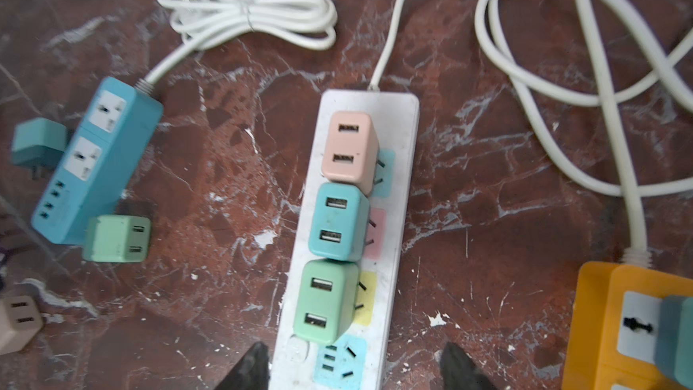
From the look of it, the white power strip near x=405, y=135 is 198 millimetres from the camera.
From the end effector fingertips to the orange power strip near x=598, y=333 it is 162 millimetres.
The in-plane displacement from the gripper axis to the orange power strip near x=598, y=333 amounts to 148 millimetres right and 49 millimetres down.
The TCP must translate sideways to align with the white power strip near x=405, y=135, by 43 millimetres right.
